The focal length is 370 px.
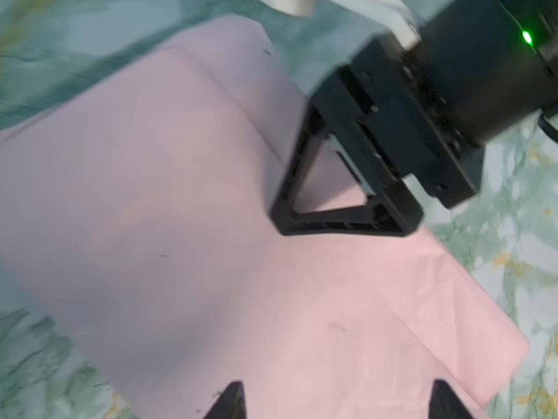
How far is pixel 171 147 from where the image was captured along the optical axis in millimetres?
196

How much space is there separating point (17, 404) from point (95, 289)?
0.100 metres

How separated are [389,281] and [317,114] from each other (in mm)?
99

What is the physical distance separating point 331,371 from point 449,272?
82 mm

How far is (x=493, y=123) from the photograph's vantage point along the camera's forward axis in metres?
0.125

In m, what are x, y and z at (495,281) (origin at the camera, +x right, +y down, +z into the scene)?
(0.182, 0.057, 0.286)

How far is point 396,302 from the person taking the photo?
0.632 feet

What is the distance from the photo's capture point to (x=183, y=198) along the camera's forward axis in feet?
0.634

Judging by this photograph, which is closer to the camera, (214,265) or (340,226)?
(340,226)

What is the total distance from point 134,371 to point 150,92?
0.128m

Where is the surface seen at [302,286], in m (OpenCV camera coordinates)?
(0.014, 0.036, 0.188)

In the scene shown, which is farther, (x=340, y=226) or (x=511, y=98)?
(x=340, y=226)

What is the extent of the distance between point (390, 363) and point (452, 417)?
0.384 ft

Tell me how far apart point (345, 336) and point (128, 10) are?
0.271 metres

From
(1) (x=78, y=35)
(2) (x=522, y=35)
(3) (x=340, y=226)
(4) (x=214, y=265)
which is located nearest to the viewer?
(2) (x=522, y=35)

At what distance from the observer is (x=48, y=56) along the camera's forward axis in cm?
27.6

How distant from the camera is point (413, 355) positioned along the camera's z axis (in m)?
0.189

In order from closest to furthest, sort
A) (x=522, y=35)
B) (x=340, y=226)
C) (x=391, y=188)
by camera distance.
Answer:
(x=522, y=35) < (x=391, y=188) < (x=340, y=226)

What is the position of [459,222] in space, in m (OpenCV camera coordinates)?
(0.154, 0.010, 0.292)

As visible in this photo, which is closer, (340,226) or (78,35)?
(340,226)

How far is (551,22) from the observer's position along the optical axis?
0.331 feet

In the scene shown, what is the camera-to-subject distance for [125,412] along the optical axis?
0.780ft

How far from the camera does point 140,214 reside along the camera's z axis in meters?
0.191
